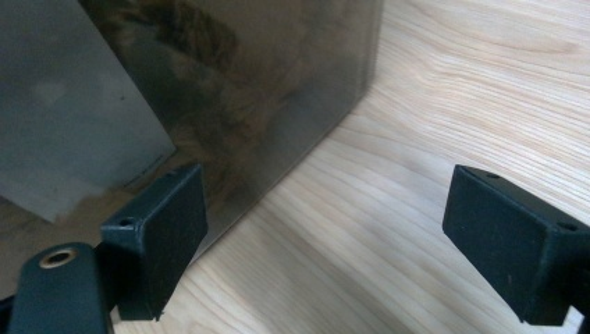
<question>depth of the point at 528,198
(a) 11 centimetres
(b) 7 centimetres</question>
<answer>b</answer>
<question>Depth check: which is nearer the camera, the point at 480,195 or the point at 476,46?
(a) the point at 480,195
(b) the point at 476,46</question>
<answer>a</answer>
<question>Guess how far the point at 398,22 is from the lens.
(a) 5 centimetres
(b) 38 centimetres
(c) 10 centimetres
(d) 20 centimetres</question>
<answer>d</answer>
